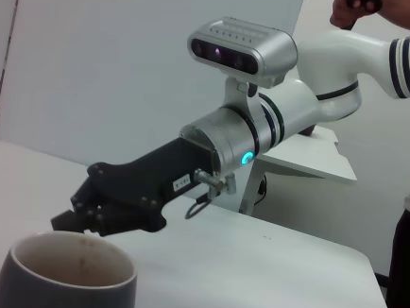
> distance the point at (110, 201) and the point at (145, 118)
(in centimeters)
41.1
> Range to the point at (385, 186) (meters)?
2.492
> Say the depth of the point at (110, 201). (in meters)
0.450
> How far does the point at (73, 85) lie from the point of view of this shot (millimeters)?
854
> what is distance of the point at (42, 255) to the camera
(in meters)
0.390
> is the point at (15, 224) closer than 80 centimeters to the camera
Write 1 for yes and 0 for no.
1
